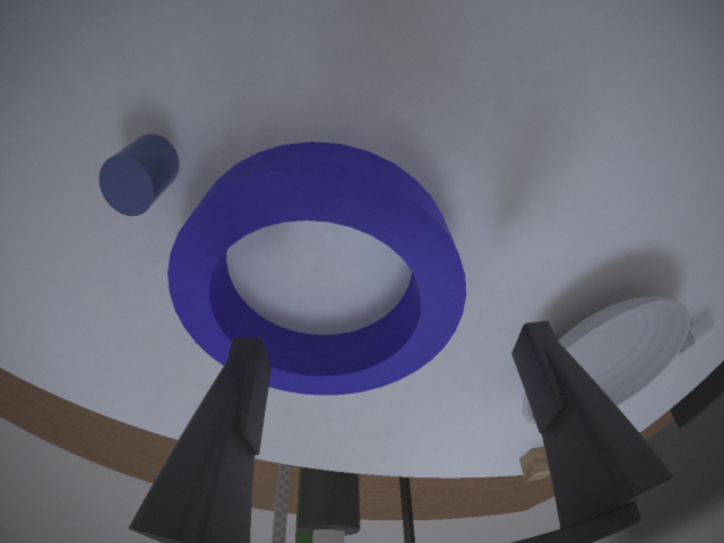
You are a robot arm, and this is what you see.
**Question:** From the camera's viewpoint, is the point at (438, 316) closer in than the bowl @ (627, 345)?
**Answer:** Yep

**Question:** From the camera's viewpoint, is the cap @ (139, 174) closer in than the cube @ (534, 464)?
**Answer:** Yep

**Question:** From the camera's viewpoint, is the point at (204, 82) closer in than the point at (474, 298)?
**Answer:** Yep

**Question:** From the camera's viewpoint, is the point at (639, 212) closer in than the point at (550, 298)?
**Answer:** Yep

**Question:** How far is the cap @ (139, 174) located from the cube @ (534, 464)? [millimeters] Say it as you would aloud.
**Answer:** Three hundred fifty-five millimetres

**Question:** Tell me how far into the scene the point at (622, 2) sits, measured from the camera. [millimeters] Say it as you would aloud.
**Answer:** Seventy-three millimetres

**Question:** From the point at (550, 298), how far is the bowl @ (627, 345)? [millimeters] Say it as you would aloud.
**Answer:** Ninety millimetres

